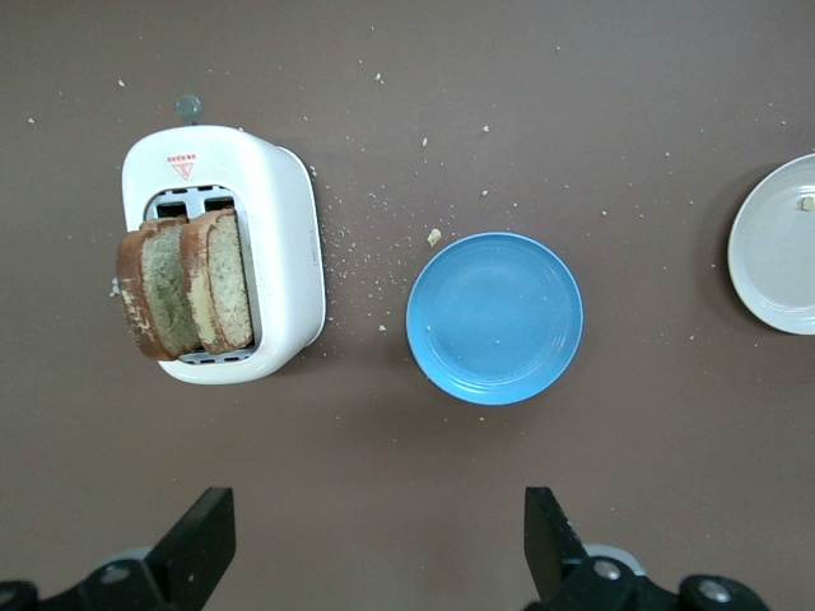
Query: Which has the larger depth value, the slice @ (x=210, y=241) or the blue plate @ (x=493, y=304)?
Options: the blue plate | the slice
Result: the blue plate
Query: Looking at the blue plate @ (x=493, y=304), how wide is it?
Options: 508 mm | 317 mm | 815 mm | 198 mm
Result: 198 mm
Query: Quick one: depth of the white toaster @ (x=191, y=171)?
Options: 185 mm | 401 mm
Result: 401 mm
